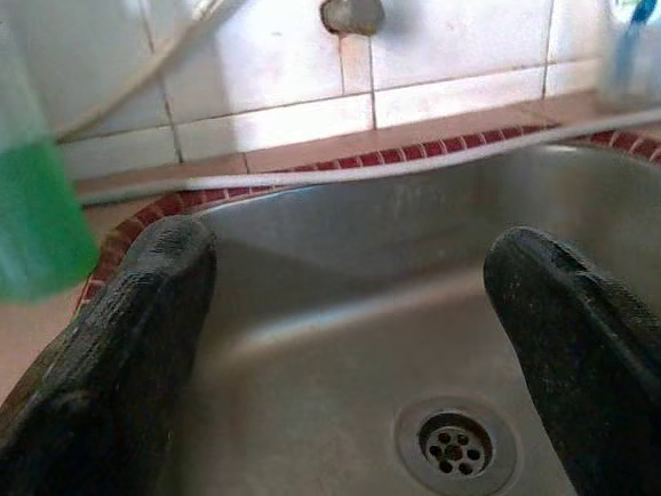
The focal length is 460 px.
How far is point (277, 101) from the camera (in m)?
0.412
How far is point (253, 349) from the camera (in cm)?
39.0
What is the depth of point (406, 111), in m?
0.447
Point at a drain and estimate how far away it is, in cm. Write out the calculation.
Location: (455, 445)
Edges: (398, 446), (515, 446)
Span in pixels = 515 - 398 = 117 px
True span: about 7.8 cm
Depth = focal length * true span / span in pixels = 460 * 7.8 / 117 = 30.7 cm
